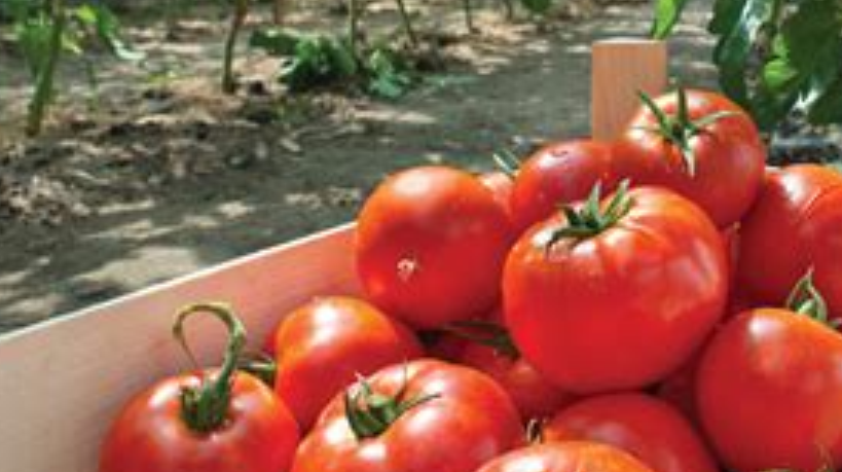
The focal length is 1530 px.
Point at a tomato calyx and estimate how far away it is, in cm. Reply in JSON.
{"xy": [220, 384], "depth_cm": 62.2}
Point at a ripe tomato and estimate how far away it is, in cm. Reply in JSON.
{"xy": [615, 288], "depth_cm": 58.3}
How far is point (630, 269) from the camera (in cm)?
58.7
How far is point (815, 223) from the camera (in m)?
0.659
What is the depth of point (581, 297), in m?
0.587
